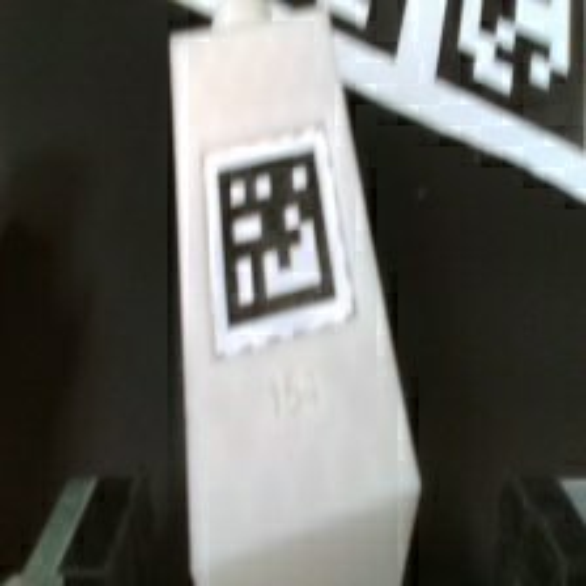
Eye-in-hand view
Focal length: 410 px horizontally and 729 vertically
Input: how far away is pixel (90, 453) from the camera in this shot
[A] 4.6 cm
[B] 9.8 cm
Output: B
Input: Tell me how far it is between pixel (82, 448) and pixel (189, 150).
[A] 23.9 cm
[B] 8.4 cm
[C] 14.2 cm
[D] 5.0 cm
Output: D
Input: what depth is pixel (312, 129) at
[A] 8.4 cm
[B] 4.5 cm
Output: A
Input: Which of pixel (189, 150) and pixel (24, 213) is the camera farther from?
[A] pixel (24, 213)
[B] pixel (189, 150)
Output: A
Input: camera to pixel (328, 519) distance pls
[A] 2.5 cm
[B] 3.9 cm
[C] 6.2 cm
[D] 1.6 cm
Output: C
